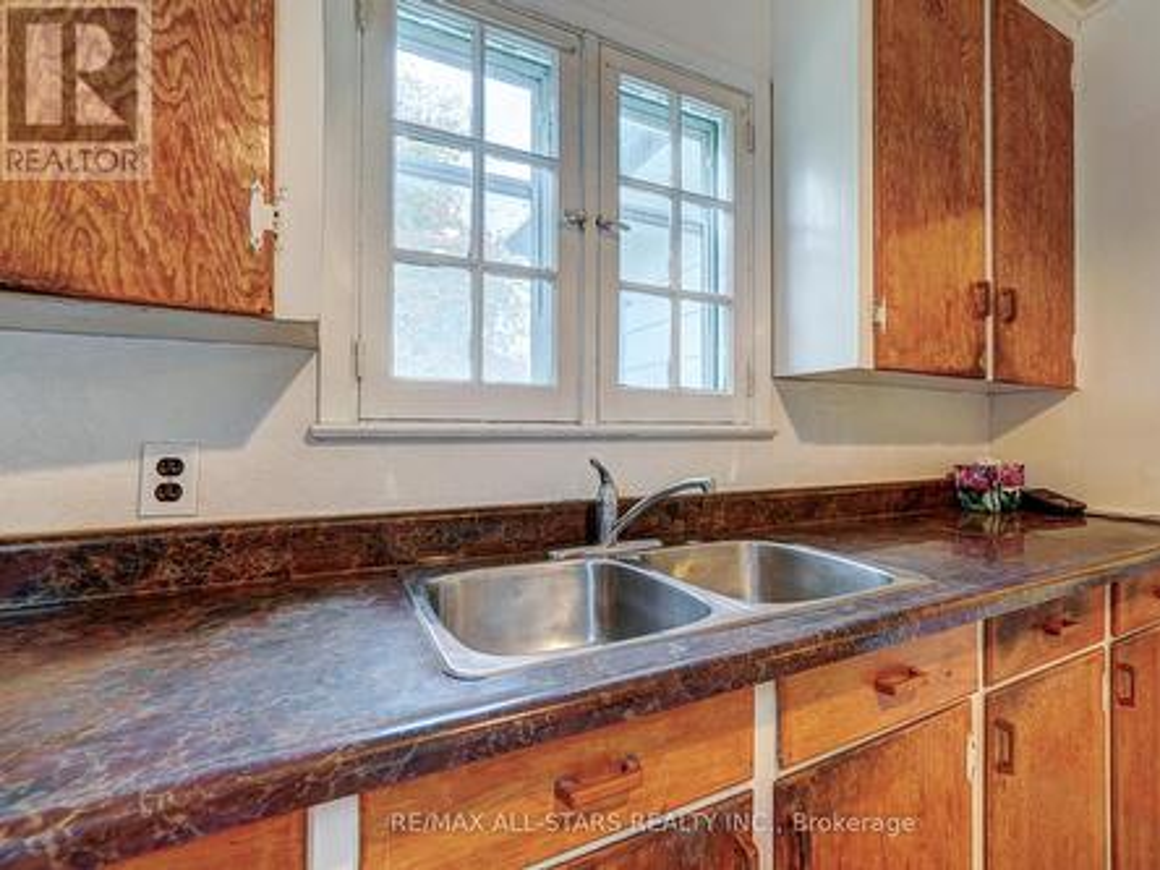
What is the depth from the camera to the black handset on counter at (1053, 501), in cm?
183.8
